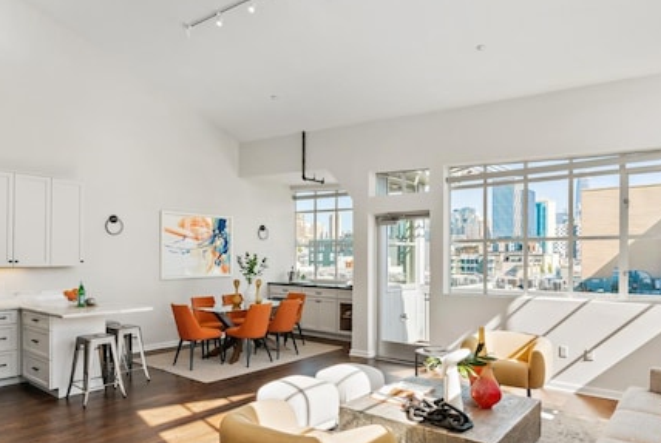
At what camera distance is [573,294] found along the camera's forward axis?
531 cm

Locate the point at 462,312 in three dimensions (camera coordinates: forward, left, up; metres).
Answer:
(5.88, -1.65, -1.15)

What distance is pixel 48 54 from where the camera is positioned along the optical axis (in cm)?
616

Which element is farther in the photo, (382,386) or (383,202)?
(383,202)

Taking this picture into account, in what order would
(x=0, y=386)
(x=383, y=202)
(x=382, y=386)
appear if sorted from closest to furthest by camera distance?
(x=382, y=386), (x=0, y=386), (x=383, y=202)

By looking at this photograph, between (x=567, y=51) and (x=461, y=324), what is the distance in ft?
10.5

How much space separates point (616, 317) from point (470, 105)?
115 inches

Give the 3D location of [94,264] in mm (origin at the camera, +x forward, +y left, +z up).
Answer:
(6426, 3201, -601)

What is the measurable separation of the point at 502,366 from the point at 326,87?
13.2 ft

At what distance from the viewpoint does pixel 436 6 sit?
4.56 metres

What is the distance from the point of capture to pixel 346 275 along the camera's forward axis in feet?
29.5

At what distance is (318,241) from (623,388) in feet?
18.9

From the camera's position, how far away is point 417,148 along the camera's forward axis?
21.1ft

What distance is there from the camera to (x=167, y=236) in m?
7.32

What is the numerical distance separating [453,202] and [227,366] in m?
3.60

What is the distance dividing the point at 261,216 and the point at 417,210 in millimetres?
3478

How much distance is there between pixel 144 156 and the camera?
7.11 meters

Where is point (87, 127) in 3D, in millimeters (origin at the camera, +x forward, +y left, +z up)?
(6495, 3261, 1244)

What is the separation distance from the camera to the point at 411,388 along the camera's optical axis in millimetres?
3811

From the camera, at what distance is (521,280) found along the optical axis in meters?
5.68

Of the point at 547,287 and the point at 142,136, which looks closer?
the point at 547,287

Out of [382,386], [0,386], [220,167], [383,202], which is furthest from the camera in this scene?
[220,167]

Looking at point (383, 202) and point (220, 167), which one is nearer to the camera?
point (383, 202)
